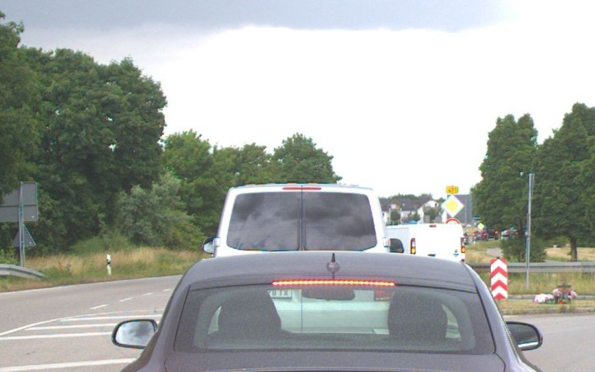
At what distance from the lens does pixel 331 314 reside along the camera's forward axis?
797 centimetres

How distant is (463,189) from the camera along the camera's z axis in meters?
76.3

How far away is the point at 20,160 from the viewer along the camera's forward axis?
70.9 meters

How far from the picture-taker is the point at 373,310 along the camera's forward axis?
307 inches

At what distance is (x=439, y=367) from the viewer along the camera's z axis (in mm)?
7751

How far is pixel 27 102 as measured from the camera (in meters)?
70.6

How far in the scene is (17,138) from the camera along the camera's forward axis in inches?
2748

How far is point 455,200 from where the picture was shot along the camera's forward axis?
76.4 m
